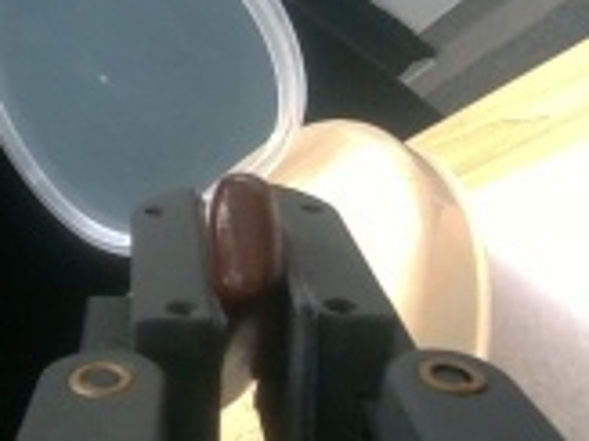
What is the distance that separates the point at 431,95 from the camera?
78.63 inches

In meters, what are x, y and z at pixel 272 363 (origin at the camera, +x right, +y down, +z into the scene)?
(-0.003, 0.017, 0.093)

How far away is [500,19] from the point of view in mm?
1921

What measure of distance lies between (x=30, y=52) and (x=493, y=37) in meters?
1.76

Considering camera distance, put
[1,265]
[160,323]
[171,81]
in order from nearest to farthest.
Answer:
[160,323] < [171,81] < [1,265]

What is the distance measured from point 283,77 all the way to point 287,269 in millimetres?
129

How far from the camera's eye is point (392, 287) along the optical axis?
0.18 m

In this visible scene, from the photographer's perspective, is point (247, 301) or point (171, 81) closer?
point (247, 301)

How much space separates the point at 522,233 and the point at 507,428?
338mm

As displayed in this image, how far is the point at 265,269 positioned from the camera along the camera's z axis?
3.68 inches

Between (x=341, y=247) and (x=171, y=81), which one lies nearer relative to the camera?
(x=341, y=247)

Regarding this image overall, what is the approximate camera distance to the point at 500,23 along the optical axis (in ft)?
6.28

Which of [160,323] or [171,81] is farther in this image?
[171,81]

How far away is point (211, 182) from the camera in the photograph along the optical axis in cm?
27.1

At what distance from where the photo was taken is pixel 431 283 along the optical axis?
17.8 cm

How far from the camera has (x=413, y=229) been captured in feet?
0.62

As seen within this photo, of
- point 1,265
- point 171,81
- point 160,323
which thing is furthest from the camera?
point 1,265

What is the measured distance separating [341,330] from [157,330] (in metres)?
0.02

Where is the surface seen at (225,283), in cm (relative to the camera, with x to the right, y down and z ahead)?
(-0.8, 0.7, 9.3)

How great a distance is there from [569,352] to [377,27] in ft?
6.39

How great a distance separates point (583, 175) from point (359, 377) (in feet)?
1.07

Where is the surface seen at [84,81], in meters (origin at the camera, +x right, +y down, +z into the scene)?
(-0.075, -0.050, 0.271)

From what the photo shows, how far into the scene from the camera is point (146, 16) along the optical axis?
0.767 feet
